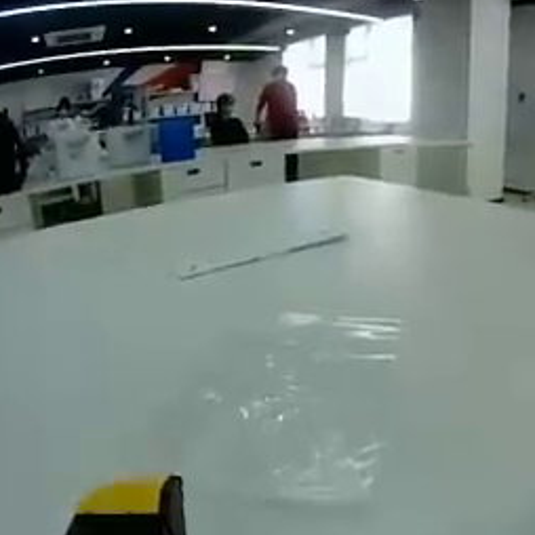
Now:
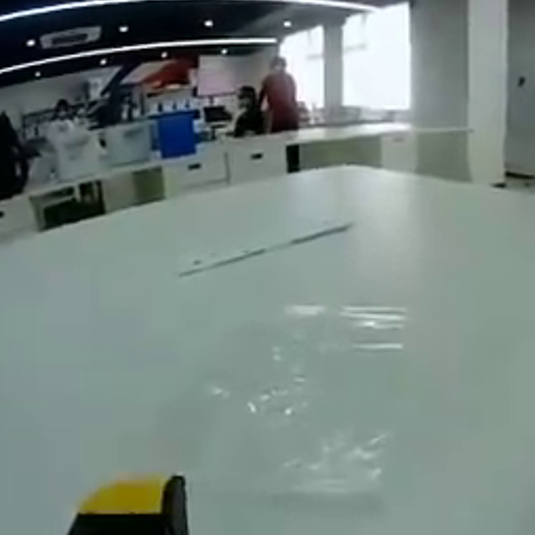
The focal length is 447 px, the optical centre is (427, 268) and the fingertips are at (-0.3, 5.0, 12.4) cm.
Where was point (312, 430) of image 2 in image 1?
[305, 436]
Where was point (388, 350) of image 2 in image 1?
[382, 361]
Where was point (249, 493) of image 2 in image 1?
[243, 497]
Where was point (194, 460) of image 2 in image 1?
[189, 461]
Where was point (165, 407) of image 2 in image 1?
[158, 410]
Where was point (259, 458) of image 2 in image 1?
[251, 463]
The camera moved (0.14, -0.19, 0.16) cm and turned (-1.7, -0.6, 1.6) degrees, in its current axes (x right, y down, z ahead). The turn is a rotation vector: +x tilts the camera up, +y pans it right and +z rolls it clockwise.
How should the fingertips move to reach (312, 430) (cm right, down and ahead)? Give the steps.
Same point in image 1: (305, 436)
Lens distortion: too large to triangulate
Estimated depth ≈ 28.4 cm
Right of the camera ≈ -7.8 cm
Down from the camera ≈ 11.1 cm
From the fingertips = (right, down, depth) − fingertips = (-7.8, 11.1, 28.4) − (-0.3, 5.0, 12.4) = (-7.5, 6.1, 16.0) cm
Between the fingers? no
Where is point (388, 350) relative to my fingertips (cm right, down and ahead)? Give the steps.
Same point in image 1: (382, 361)
Lens distortion: small
Corrected for the turn = (382, 361) rotated by (1.7, 0.6, -1.6) degrees = (389, 348)
Shift in y = 348 − 350 = -2 px, too small to triangulate
Estimated depth ≈ 38.5 cm
Right of the camera = (x − centre x) × depth / focal length = (388 − 427) × 38.5 / 447 = -3.4 cm
Down from the camera = (y − centre y) × depth / focal length = (350 − 268) × 38.5 / 447 = 7.1 cm
From the fingertips = (right, down, depth) − fingertips = (-3.4, 7.1, 38.5) − (-0.3, 5.0, 12.4) = (-3.1, 2.1, 26.1) cm
Between the fingers? no
